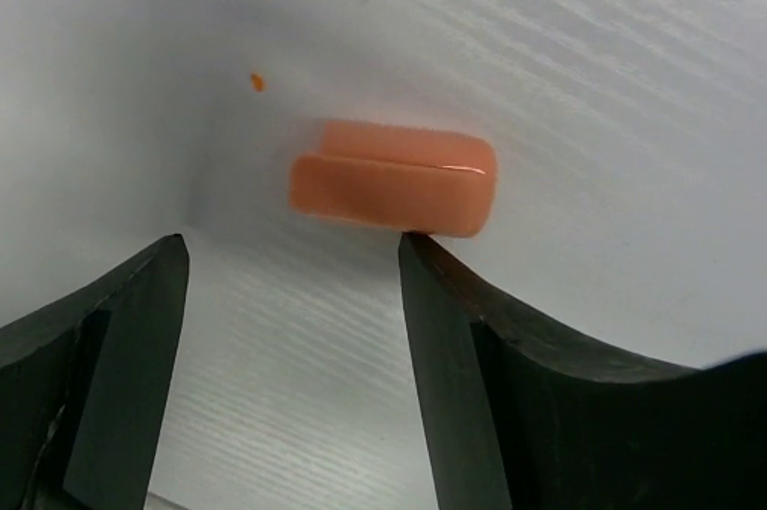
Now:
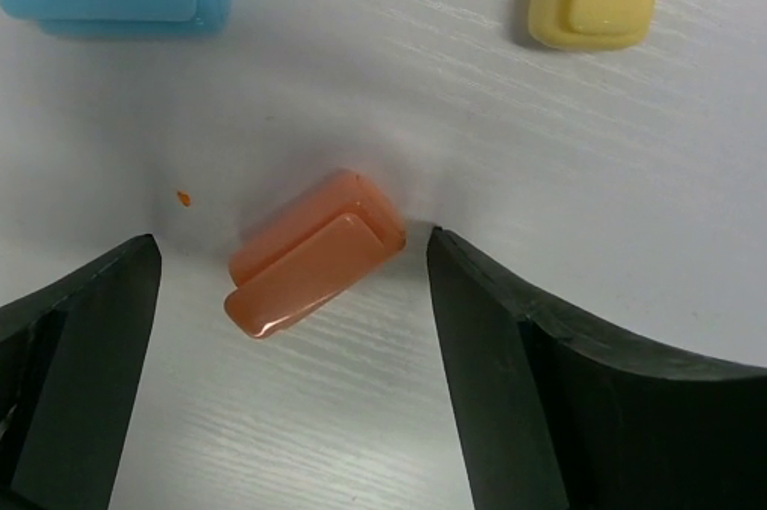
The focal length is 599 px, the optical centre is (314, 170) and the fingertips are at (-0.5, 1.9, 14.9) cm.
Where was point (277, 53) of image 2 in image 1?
out of view
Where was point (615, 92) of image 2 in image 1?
[750, 15]
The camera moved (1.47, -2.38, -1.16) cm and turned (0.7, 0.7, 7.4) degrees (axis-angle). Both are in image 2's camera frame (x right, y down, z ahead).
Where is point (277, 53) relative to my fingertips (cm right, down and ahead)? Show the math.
In image 1: out of view, so can't triangulate
Depth by eye: about 13.5 cm
Right of the camera = (x - centre x) * depth / focal length = (277 - 314) * 13.5 / 599 = -0.8 cm
Down from the camera = (y - centre y) * depth / focal length = (53 - 170) * 13.5 / 599 = -2.6 cm
Offset = (right, down, depth) - fingertips = (-0.8, -2.6, 13.5) - (-0.5, 1.9, 14.9) = (-0.3, -4.5, -1.4) cm
If I closed now, would that point be between the fingertips? no
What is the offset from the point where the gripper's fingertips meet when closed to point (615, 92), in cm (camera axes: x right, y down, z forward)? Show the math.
In image 1: (750, 15)
Lens distortion: small
With the camera's turn undone = (750, 15) rotated by (-0.7, -0.7, -7.4) degrees = (715, -30)
Parallax in y = -30 - 92 = -122 px
Pixels from centre = -30 - 170 = -200 px
Depth = (focal length * move down - pixels from centre * move ahead) / parallax = (599 * (-2.38) - (-200) * (-1.16)) / (-122) = (-1425.62 - 232) / (-122) = -1657.62 / (-122) = 13.6 cm
Right of the camera = (x - centre x) * depth / focal length = (615 - 314) * 13.6 / 599 = 6.8 cm
Down from the camera = (y - centre y) * depth / focal length = (92 - 170) * 13.6 / 599 = -1.8 cm
Offset = (right, down, depth) - fingertips = (6.8, -1.8, 13.6) - (-0.5, 1.9, 14.9) = (7.3, -3.7, -1.3) cm
If I closed now, would that point be between the fingertips? no
